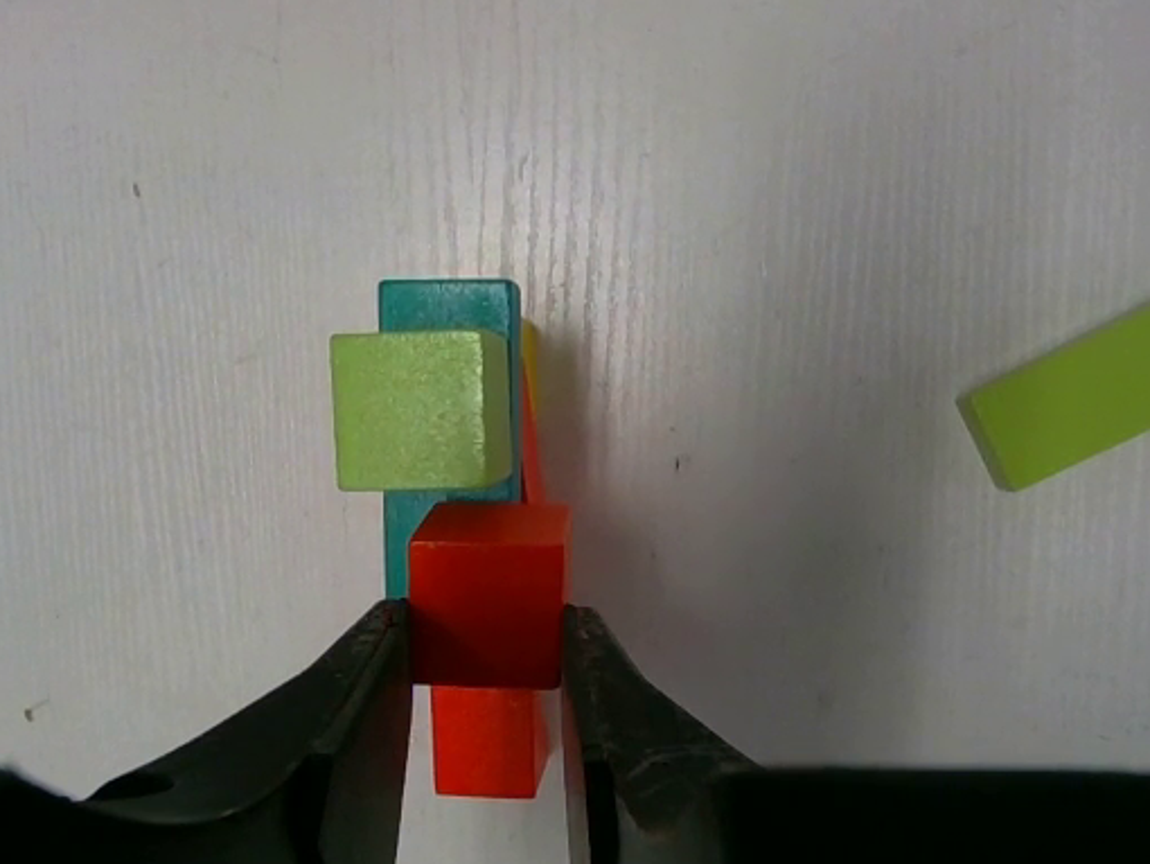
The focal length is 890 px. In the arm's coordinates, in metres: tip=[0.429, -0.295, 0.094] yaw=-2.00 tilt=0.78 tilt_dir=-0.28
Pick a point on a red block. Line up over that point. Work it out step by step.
Red block: pixel (488, 562)
Where the gripper would land: (487, 627)
Offset right in the picture ≈ 0.001 m
Offset up in the picture ≈ 0.012 m
Picture right, in the arm's axes = (cos(yaw), sin(yaw)) = (cos(-2.00), sin(-2.00)) = (-0.416, -0.909)
Picture up, in the arm's axes = (-sin(yaw), cos(yaw)) = (0.909, -0.416)
Move = offset right · picture right + offset up · picture up = 0.001 · (-0.416, -0.909) + 0.012 · (0.909, -0.416) = (0.010, -0.006) m
New position = tip + move = (0.429, -0.295) + (0.010, -0.006) = (0.439, -0.301) m
Length of the move = √(0.010² + (-0.006)²) = 0.012 m
Lined up before the move (within 0.02 m)? 0.012 < 0.02, so yes
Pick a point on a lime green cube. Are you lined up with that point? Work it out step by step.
Lime green cube: pixel (418, 395)
Where the gripper would land: (487, 627)
Offset right in the picture ≈ -0.010 m
Offset up in the picture ≈ 0.038 m
Picture right, in the arm's axes = (cos(yaw), sin(yaw)) = (cos(-2.00), sin(-2.00)) = (-0.416, -0.909)
Picture up, in the arm's axes = (-sin(yaw), cos(yaw)) = (0.909, -0.416)
Move = offset right · picture right + offset up · picture up = -0.010 · (-0.416, -0.909) + 0.038 · (0.909, -0.416) = (0.039, -0.007) m
New position = tip + move = (0.429, -0.295) + (0.039, -0.007) = (0.468, -0.302) m
Length of the move = √(0.039² + (-0.007)²) = 0.040 m
Lined up (within 0.02 m)? 0.040 ≥ 0.02, so no
